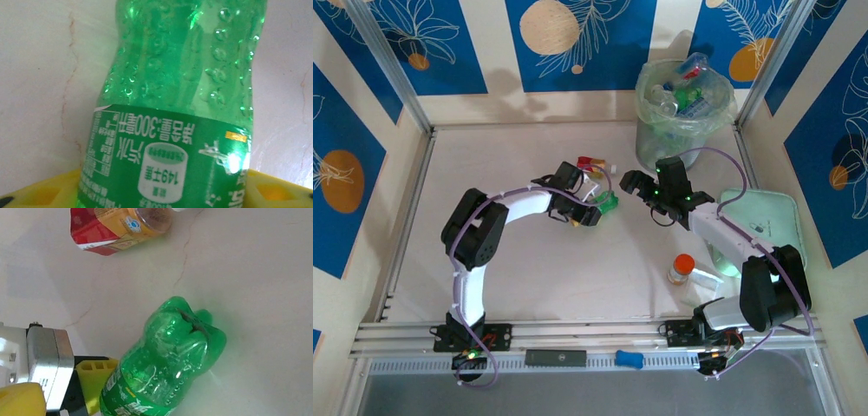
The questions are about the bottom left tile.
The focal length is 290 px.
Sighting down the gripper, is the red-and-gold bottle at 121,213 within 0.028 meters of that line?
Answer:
no
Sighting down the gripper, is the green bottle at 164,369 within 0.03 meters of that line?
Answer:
no
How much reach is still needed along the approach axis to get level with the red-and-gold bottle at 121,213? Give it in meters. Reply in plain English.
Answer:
Roughly 0.184 meters.
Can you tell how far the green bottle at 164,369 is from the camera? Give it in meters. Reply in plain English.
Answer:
Roughly 0.200 meters from the viewpoint.
